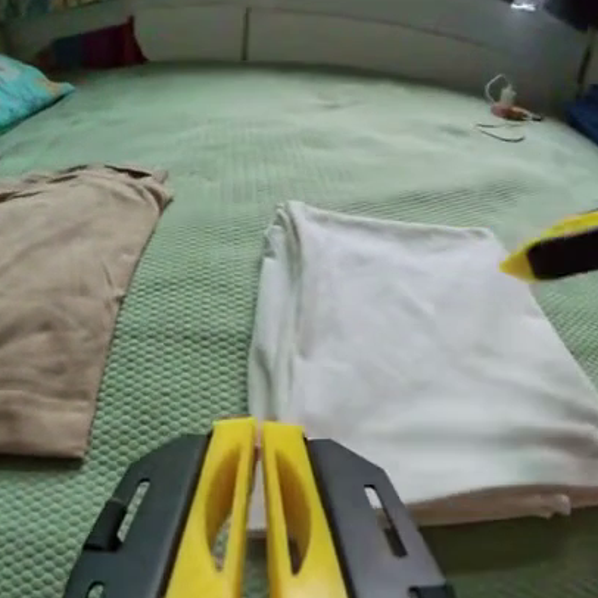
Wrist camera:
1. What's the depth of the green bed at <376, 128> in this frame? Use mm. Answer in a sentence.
The green bed at <376, 128> sits 932 millimeters from the camera.
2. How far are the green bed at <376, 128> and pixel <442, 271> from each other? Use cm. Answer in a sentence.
The distance separating the green bed at <376, 128> and pixel <442, 271> is roughly 60.6 centimeters.
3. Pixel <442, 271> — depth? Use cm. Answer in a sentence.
Relative to the camera, pixel <442, 271> sits at a depth of 44.2 centimeters.
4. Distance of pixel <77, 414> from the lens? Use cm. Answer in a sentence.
The distance from the camera to pixel <77, 414> is 27.9 centimeters.
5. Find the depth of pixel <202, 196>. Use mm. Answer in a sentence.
Relative to the camera, pixel <202, 196> sits at a depth of 541 millimeters.
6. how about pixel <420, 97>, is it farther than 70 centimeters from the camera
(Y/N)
Y
